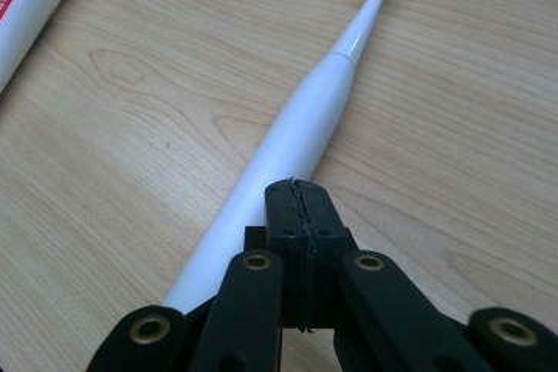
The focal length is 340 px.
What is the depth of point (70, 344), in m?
0.13
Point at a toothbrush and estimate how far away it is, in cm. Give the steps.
Position in the image: (285, 157)
Edge pixels: (260, 145), (309, 176)
Span in pixels = √((309 - 260)² + (176 - 145)²) = 58 px
Real span ≈ 2.4 cm
Depth = focal length · real span / span in pixels = 340 · 2.4 / 58 = 14.1 cm
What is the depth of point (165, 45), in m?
0.19
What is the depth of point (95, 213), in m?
0.15
